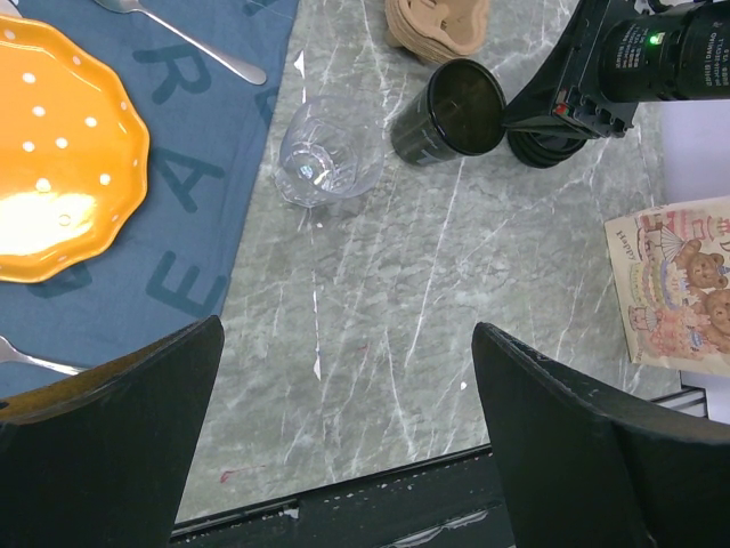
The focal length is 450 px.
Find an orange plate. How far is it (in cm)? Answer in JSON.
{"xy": [74, 137], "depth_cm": 34.6}
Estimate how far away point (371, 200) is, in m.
0.471
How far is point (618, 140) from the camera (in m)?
0.657
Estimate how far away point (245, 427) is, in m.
0.405
